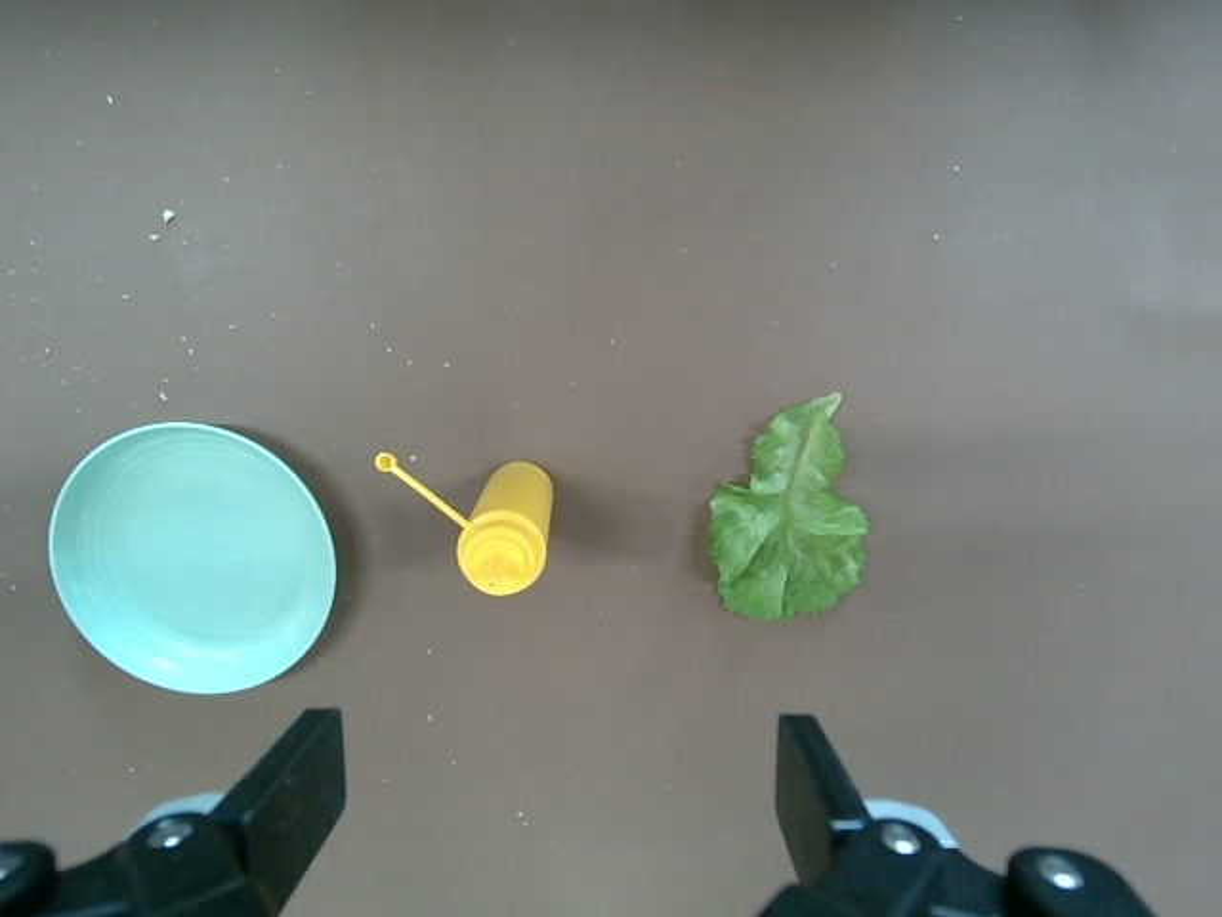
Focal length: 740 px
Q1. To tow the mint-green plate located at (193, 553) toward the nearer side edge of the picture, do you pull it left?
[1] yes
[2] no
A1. 1

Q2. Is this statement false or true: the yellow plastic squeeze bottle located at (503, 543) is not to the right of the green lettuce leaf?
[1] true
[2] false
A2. 1

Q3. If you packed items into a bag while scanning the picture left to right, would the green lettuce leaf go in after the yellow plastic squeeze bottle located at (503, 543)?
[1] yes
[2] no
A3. 1

